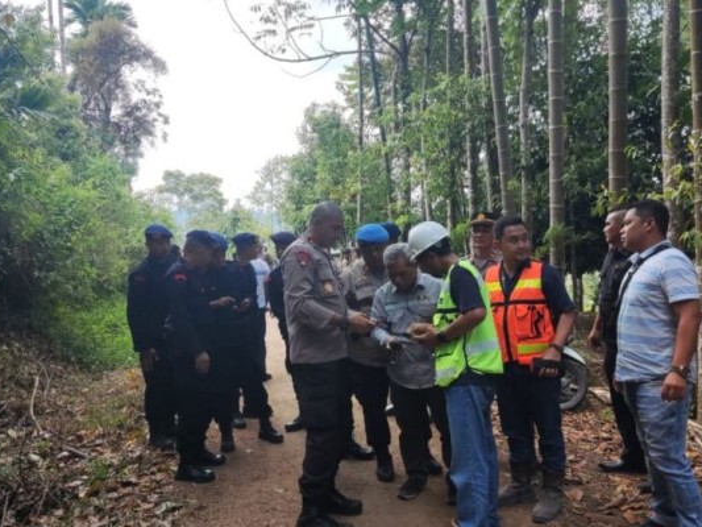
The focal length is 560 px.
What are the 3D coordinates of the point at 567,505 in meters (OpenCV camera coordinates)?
(1.42, 1.59, 3.73)

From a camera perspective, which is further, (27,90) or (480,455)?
(27,90)

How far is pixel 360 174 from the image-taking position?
52.8 ft

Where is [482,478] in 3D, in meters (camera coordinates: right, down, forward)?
(0.71, 1.17, 3.06)

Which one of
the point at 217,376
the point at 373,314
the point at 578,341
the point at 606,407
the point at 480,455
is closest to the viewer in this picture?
the point at 480,455

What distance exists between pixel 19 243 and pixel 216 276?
16.4 ft

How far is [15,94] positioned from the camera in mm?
9573

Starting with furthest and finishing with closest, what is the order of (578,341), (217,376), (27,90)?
(27,90) > (578,341) > (217,376)

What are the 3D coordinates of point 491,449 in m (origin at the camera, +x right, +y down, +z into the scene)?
(0.78, 1.03, 3.14)

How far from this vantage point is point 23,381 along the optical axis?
6.85 meters

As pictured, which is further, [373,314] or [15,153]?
[15,153]

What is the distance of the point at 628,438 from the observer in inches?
167

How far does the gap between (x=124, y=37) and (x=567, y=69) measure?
17.8 meters

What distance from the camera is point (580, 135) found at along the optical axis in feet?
33.3

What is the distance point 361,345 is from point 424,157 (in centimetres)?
639

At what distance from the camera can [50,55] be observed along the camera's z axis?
569 inches

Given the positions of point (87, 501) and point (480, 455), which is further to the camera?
point (87, 501)

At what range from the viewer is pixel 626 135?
4995 millimetres

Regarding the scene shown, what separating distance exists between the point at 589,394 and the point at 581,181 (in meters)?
5.07

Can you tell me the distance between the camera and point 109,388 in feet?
24.7

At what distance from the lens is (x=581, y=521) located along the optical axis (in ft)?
11.6

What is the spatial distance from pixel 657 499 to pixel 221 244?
150 inches

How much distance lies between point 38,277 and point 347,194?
11326 millimetres
